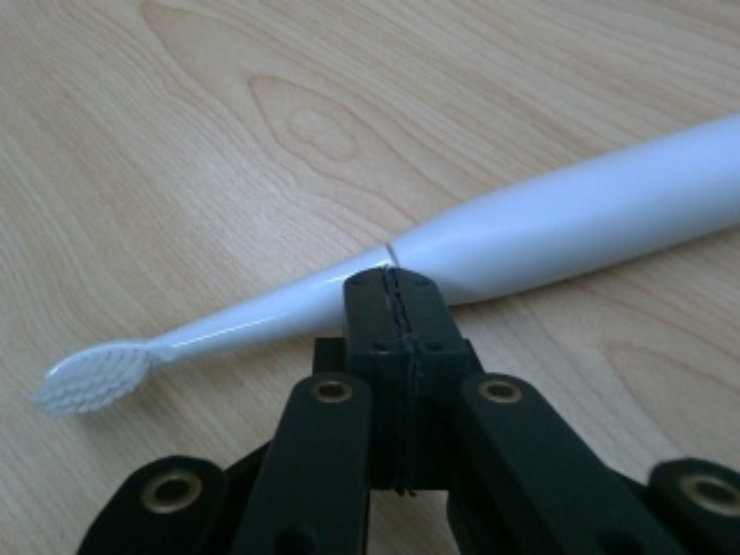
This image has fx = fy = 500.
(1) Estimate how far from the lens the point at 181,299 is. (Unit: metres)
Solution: 0.128 m
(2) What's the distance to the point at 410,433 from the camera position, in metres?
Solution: 0.077 m
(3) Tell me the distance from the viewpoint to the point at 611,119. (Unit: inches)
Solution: 5.7 in
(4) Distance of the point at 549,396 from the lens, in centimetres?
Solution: 11.5 cm
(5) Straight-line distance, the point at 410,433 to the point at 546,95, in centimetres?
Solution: 11.3 cm
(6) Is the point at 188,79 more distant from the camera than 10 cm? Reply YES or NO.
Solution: YES
